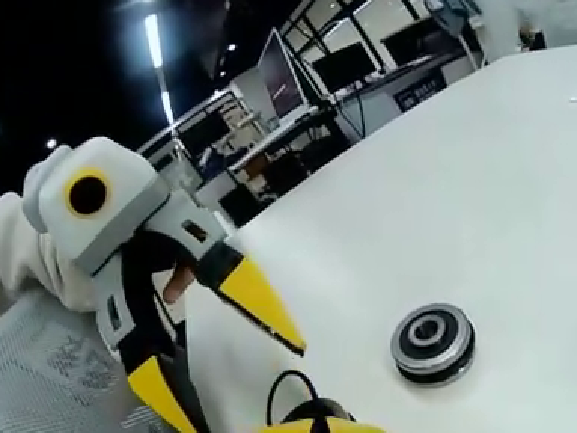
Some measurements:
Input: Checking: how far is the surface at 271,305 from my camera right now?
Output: 138 mm.
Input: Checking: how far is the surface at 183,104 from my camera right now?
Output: 5061 mm.
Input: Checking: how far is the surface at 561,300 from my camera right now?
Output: 114 mm.
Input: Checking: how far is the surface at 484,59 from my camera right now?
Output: 1961 mm.
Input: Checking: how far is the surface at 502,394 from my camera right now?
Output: 99 mm.
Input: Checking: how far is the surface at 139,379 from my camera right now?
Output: 125 mm.
